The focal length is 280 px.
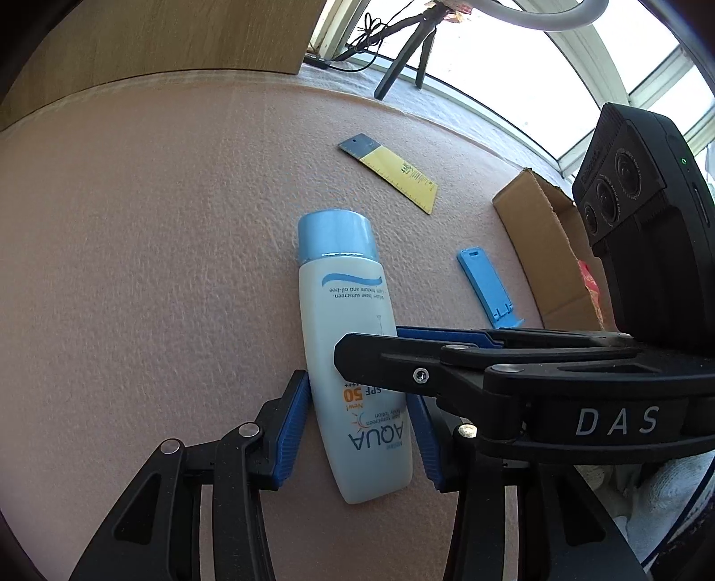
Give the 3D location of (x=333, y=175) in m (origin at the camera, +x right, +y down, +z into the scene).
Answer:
(-0.019, -0.096, 0.189)

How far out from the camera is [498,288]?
0.211 meters

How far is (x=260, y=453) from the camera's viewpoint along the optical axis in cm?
7.0

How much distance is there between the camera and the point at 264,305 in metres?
0.132

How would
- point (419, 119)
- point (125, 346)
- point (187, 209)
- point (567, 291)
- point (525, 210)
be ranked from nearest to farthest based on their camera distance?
1. point (125, 346)
2. point (187, 209)
3. point (567, 291)
4. point (525, 210)
5. point (419, 119)

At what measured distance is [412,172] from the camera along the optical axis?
9.11 inches

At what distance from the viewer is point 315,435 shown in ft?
0.384

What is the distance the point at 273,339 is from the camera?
0.417 feet

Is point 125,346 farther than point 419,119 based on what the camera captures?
No

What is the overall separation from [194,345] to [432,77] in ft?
2.038

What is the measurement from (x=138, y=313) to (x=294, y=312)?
0.082 meters

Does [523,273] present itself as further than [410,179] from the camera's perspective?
Yes

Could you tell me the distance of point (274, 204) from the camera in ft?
0.517

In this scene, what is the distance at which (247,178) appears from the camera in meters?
0.158

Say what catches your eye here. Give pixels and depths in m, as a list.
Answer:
- pink tabletop [156,267]: 0.113 m
- sunscreen bottle [344,317]: 0.116 m
- cardboard box [544,250]: 0.224 m

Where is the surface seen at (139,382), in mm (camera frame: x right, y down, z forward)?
(-99, 35, 91)

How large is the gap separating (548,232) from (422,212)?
13.4 centimetres

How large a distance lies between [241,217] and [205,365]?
0.087 m
